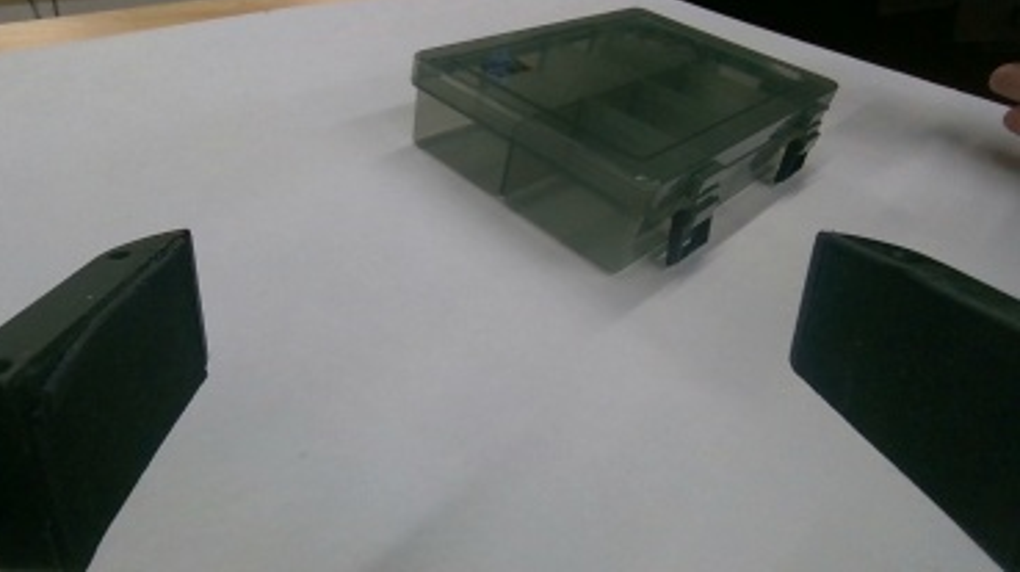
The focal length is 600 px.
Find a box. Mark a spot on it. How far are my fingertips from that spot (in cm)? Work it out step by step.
Where the fingertips would meet: at (487, 251), depth ≈ 11.2 cm
Box: at (612, 117), depth ≈ 25.6 cm
Forward = object depth − fingertip depth = 25.6 − 11.2 = 14.4 cm
Right of the fingertips ≈ 6.6 cm
Down from the fingertips ≈ -5.5 cm
Total distance = √(forward² + right² + down²) = √(14.4² + 6.6² + (-5.5)²) = 16.8 cm
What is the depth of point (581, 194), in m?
0.24
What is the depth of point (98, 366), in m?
0.07
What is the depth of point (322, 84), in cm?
34.8
